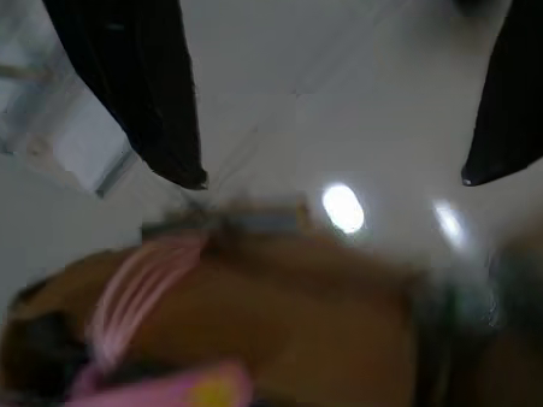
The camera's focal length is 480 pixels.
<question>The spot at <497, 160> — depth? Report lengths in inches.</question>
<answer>3.8in</answer>
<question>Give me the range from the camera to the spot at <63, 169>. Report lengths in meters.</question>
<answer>0.903m</answer>
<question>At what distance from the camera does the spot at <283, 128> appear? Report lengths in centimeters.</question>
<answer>79.4cm</answer>
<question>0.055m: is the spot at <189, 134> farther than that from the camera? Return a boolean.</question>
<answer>true</answer>
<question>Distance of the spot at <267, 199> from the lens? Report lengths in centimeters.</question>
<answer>80.9cm</answer>
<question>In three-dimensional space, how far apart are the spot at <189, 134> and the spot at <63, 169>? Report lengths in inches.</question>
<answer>34.8in</answer>
